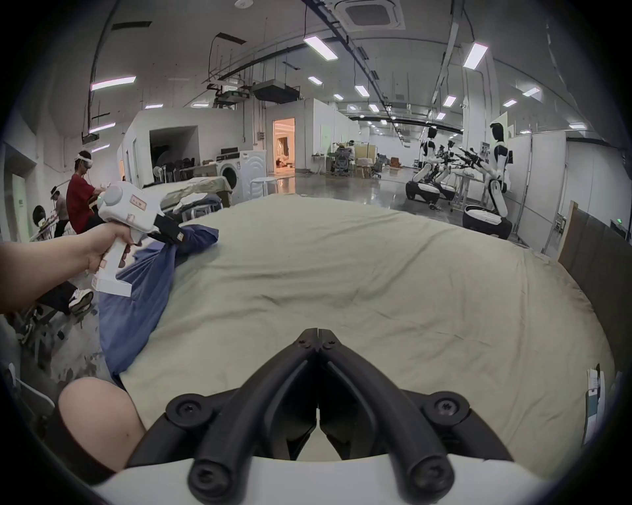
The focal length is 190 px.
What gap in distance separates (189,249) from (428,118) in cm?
922.2

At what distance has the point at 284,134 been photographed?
7055 mm

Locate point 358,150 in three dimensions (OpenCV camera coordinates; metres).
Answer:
(1.730, -4.119, 6.681)

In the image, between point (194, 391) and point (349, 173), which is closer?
point (194, 391)

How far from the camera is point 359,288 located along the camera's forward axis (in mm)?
377

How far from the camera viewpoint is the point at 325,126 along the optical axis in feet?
21.970

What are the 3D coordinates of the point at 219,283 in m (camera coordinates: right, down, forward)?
(-0.213, 0.069, 0.375)

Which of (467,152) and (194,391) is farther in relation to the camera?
(467,152)

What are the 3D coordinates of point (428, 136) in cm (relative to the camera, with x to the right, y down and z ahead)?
(225.2, -232.4, 283.8)

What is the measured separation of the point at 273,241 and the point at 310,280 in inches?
9.00

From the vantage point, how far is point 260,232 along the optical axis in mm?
631

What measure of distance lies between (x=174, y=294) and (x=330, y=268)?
368mm

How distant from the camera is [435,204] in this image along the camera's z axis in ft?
10.616

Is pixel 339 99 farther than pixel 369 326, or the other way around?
pixel 339 99

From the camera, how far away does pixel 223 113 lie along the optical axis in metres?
5.509

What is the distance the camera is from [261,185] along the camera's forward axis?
242.6 centimetres

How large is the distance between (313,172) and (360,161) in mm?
1929

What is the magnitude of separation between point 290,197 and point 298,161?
6917 millimetres

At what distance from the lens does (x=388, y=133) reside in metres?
6.438

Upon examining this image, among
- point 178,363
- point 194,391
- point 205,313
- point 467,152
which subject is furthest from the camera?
point 467,152

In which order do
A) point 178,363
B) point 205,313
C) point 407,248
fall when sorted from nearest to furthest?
point 178,363
point 205,313
point 407,248

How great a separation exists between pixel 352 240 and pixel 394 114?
889.1 centimetres

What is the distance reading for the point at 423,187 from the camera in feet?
10.480
